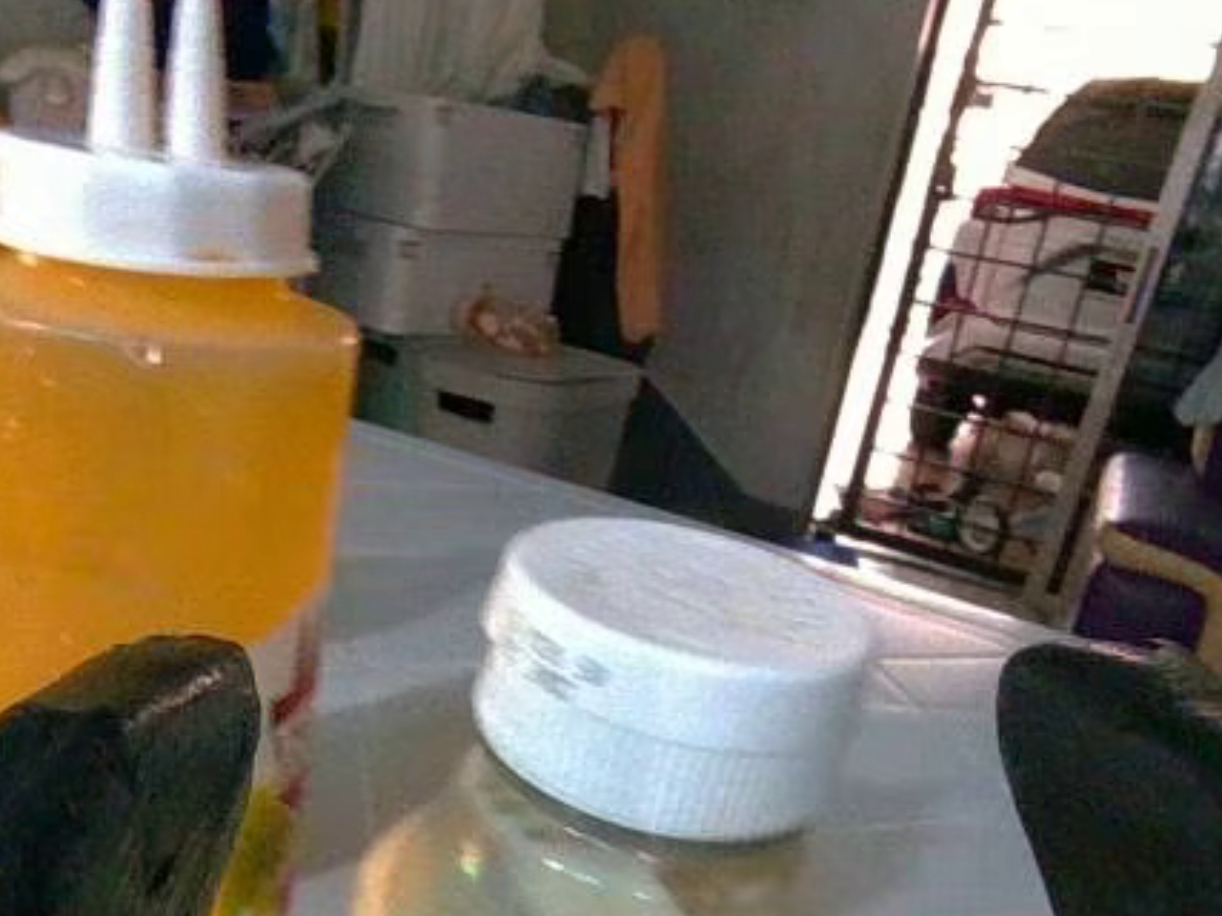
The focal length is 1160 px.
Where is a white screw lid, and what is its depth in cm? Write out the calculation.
Position in the image: (671, 671)
Opposite edges: (491, 641), (855, 720)
Size in the image = sqrt((855 - 491)^2 + (720 - 641)^2) = 372 px
Physical size: about 3.7 cm
Distance from the camera = focal length * physical size / size in the image = 1160 * 3.7 / 372 = 11.5 cm
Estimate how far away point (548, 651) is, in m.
0.111
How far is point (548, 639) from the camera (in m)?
0.111
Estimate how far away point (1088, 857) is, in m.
0.085
